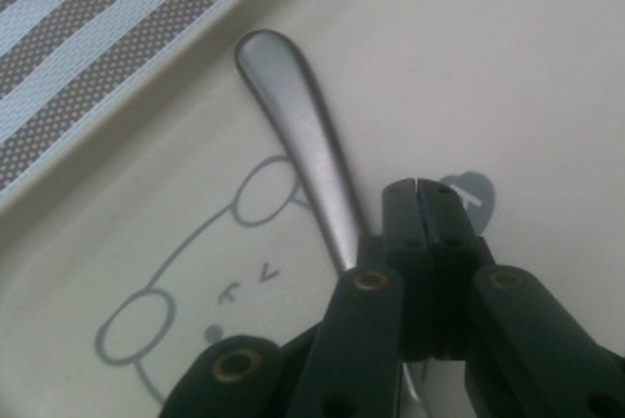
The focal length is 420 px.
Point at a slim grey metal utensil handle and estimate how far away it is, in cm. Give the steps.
Pixel: (273, 65)
Endpoints: (290, 156), (334, 134)
Span in pixels = sqrt((334 - 290)^2 + (156 - 134)^2) = 49 px
True span: about 1.4 cm
Distance from the camera = focal length * true span / span in pixels = 420 * 1.4 / 49 = 12.0 cm
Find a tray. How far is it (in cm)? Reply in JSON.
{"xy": [561, 79], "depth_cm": 12.7}
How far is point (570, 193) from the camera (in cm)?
11.9
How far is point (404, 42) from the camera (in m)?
0.13
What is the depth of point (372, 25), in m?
0.13
